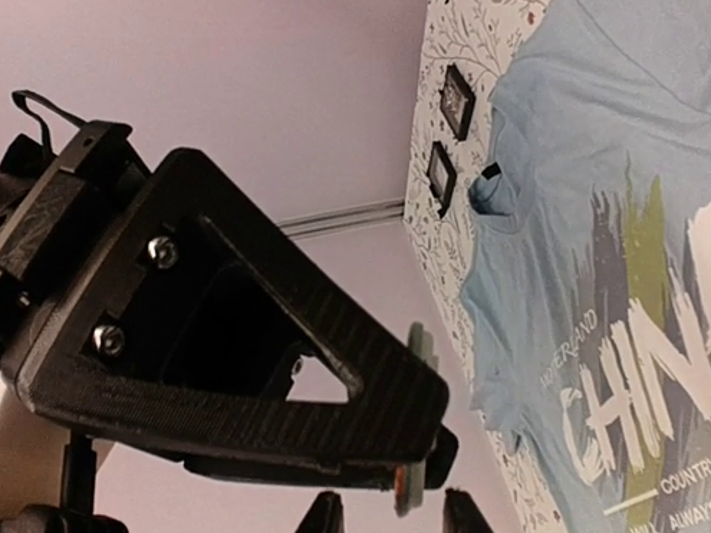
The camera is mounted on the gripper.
The brooch near x=412, y=477 or the spot at pixel x=253, y=7, which one's closer? Answer in JSON.
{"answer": "brooch near x=412, y=477"}
Give me the depth of the spot at pixel x=588, y=213. Use cm. Answer in JSON.
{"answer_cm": 35.8}
How much distance separates the camera from the spot at pixel x=556, y=484? Use cm. Answer in JSON.
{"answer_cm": 48.6}
whether the spot at pixel x=88, y=391 is farther from the viewer than the spot at pixel x=572, y=209
Answer in JSON.
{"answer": false}
Which of the spot at pixel x=358, y=85 and the spot at pixel x=194, y=309 is at the greater distance from the camera? Answer in JSON.
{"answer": "spot at pixel x=358, y=85"}
How far apart are the brooch near x=412, y=477 and the spot at pixel x=556, y=484 in real space, point to point? Use cm. Answer in JSON.
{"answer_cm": 50.0}
